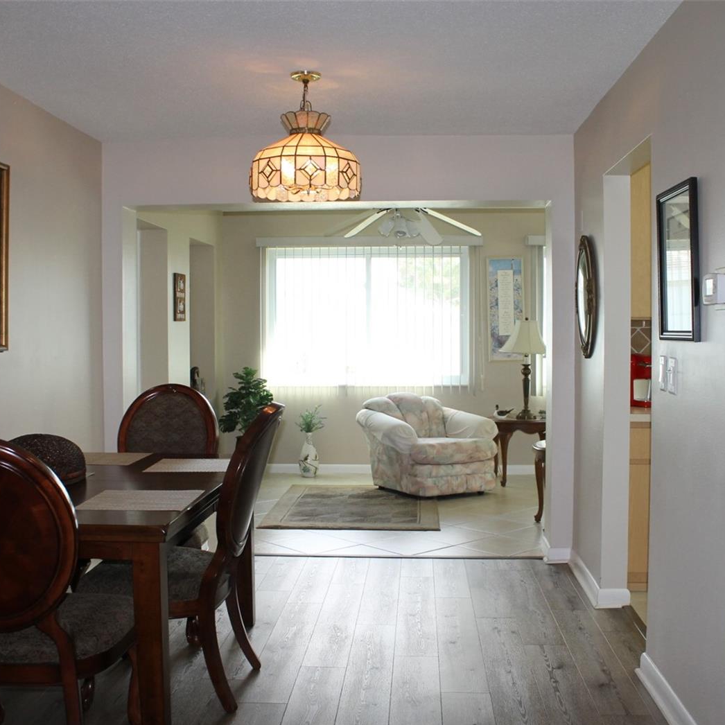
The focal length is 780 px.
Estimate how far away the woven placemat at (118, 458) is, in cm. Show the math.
Endpoints: (84, 453), (151, 454)
True span ≈ 29.2 cm
Span in the image = √((151 - 84)² + (454 - 453)²) = 67 px
Depth = focal length × true span / span in the image = 780 × 29.2 / 67 = 339.9 cm
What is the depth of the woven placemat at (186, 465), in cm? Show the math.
Endpoints: (151, 465), (228, 465)
True span ≈ 32.2 cm
Span in the image = 228 - 151 = 77 px
Depth = focal length × true span / span in the image = 780 × 32.2 / 77 = 326.2 cm
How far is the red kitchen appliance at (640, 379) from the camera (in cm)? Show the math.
Endpoints: (640, 353), (640, 407)
True span ≈ 30.9 cm
Span in the image = 407 - 353 = 54 px
Depth = focal length × true span / span in the image = 780 × 30.9 / 54 = 446.3 cm
